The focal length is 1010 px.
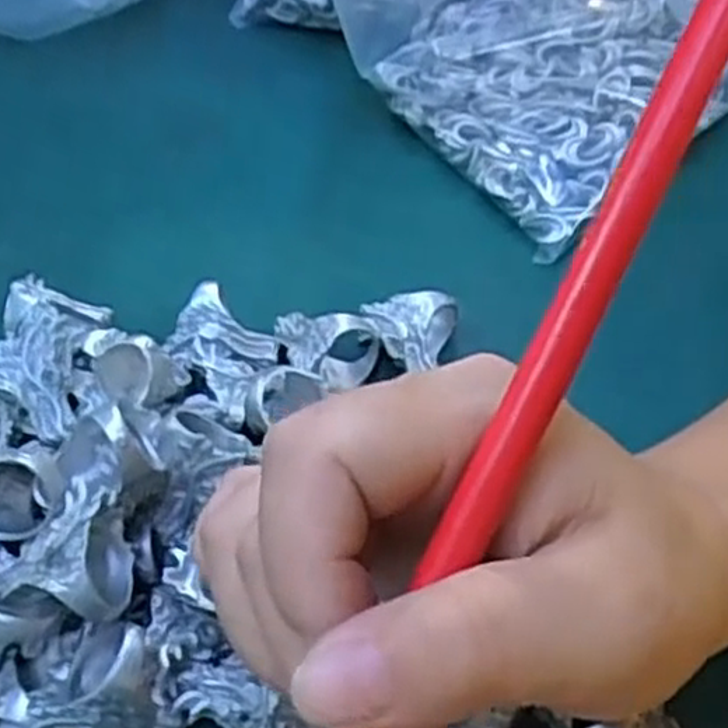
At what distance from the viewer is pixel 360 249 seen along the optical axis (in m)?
0.393

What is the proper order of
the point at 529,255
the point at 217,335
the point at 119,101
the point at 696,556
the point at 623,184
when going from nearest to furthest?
the point at 623,184
the point at 696,556
the point at 217,335
the point at 529,255
the point at 119,101

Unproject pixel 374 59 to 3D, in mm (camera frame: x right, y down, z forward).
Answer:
(5, -131, 432)

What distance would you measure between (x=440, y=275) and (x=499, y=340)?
37 mm

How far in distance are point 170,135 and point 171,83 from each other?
0.106 feet

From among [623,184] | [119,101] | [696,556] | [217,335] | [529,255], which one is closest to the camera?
[623,184]

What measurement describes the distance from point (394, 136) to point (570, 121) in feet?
0.242

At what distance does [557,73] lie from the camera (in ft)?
1.310

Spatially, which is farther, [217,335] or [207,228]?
[207,228]

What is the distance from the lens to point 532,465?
6.94 inches

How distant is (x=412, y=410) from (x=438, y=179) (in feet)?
0.810

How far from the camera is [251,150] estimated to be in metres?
0.431

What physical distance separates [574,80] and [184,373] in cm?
19.3

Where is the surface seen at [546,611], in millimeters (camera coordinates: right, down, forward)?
(29, 39, 160)

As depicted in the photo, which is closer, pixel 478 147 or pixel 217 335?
pixel 217 335

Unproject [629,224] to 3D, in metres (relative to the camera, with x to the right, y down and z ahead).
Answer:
(0.044, -0.023, 0.169)

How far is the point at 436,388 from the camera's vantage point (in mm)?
179

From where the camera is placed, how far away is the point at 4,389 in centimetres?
30.4

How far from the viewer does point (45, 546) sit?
25.7 centimetres

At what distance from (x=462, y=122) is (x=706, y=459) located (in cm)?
21.0

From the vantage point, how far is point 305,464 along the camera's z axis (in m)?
0.165

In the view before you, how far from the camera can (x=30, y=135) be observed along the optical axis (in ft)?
1.463
